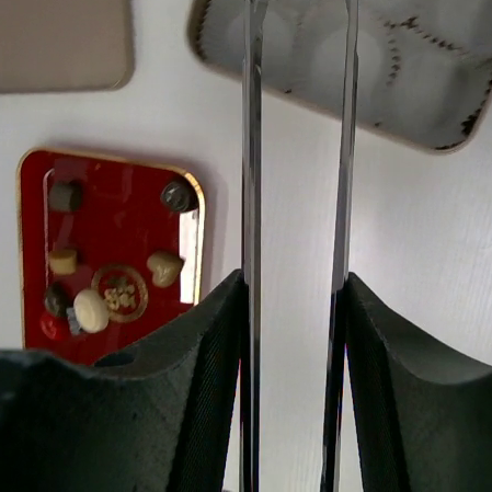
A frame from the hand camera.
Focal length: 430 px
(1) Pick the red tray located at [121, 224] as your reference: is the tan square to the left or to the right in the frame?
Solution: left
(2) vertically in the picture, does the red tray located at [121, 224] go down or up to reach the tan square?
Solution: up
